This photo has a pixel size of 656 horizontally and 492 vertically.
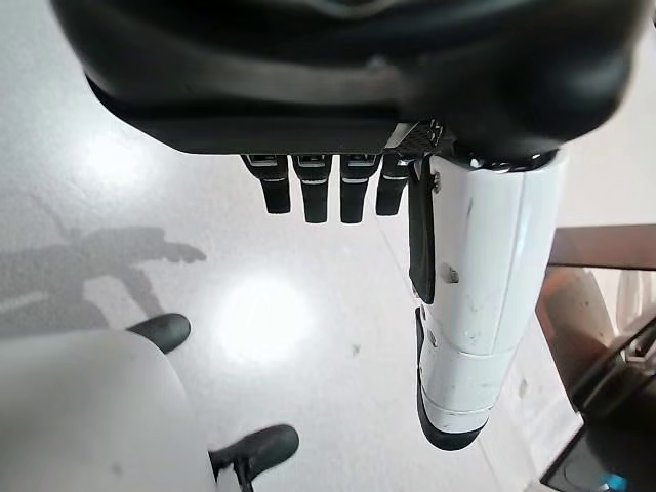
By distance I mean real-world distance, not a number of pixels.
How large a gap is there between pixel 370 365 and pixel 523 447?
0.309m

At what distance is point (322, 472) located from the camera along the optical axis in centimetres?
39.0

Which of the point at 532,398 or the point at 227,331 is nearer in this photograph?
the point at 227,331

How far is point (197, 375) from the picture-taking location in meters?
0.349

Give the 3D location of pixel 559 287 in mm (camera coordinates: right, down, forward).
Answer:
(398, 84, 595)

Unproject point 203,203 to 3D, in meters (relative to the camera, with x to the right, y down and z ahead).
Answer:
(-0.150, -0.042, 0.374)

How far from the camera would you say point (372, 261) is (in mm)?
452

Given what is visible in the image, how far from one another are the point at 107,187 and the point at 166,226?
67mm

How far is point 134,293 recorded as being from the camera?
338 mm

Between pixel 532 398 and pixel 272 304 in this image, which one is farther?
pixel 532 398

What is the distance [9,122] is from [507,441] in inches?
29.00

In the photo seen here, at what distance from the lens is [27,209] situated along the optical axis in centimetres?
31.0

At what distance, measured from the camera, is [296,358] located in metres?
0.395

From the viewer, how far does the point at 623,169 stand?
74.9 cm

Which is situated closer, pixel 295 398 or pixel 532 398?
pixel 295 398

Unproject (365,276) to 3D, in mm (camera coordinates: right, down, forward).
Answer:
(38, 48, 446)

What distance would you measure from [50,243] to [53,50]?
0.636 ft

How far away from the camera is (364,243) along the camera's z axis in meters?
0.450

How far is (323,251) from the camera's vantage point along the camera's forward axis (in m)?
0.426

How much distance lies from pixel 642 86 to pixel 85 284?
3.886 ft

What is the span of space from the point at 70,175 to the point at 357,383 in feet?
1.282
